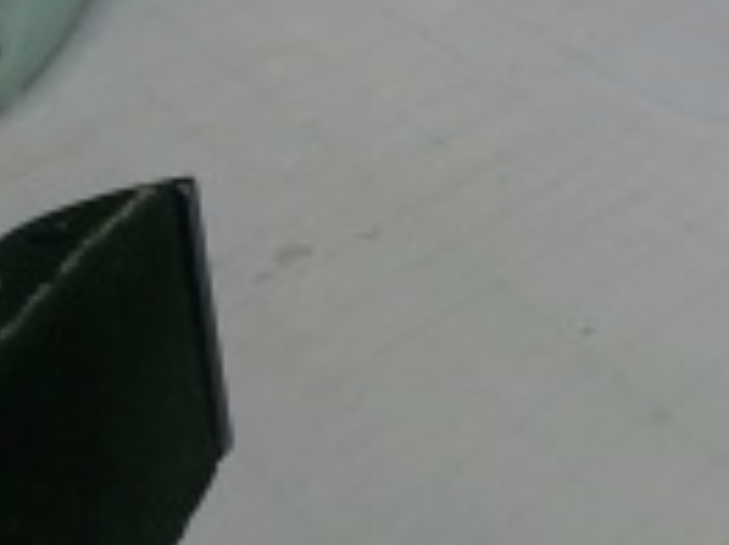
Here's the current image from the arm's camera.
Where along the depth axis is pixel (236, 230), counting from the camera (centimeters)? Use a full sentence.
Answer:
Pixel (236, 230) appears at a camera distance of 33.2 centimeters.
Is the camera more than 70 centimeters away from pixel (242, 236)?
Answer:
No.
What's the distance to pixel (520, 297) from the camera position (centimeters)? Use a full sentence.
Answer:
The range from the camera to pixel (520, 297) is 28.8 centimeters.
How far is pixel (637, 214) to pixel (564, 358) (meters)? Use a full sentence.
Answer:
The distance separating pixel (637, 214) and pixel (564, 358) is roughly 0.051 meters.
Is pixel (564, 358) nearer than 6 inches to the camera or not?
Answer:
No.
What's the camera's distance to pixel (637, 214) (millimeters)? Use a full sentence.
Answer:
From the lens, pixel (637, 214) is about 301 millimeters away.
